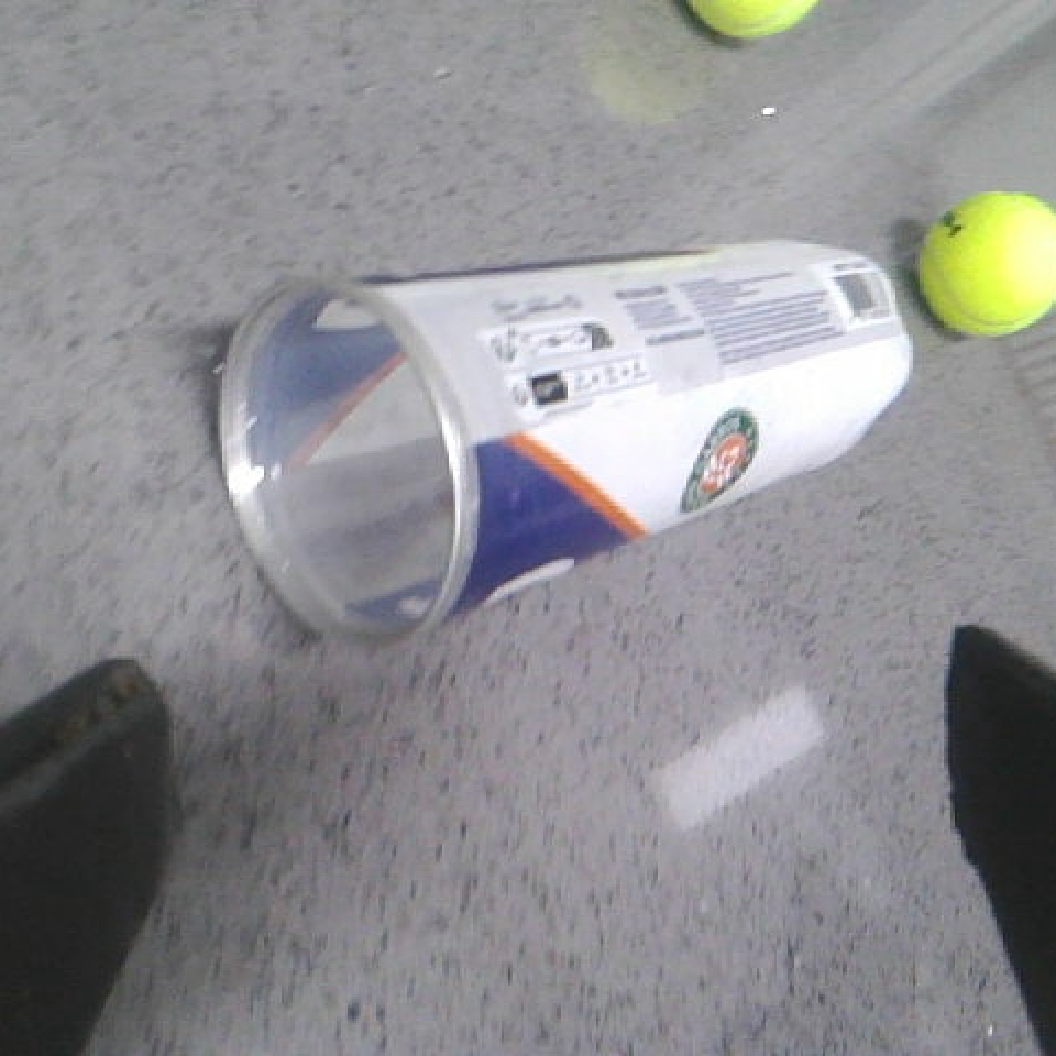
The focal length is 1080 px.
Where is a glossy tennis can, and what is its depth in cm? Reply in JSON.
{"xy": [441, 438], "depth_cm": 19.4}
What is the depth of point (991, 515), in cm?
48.9
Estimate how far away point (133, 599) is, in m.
0.221
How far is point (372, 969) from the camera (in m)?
0.222
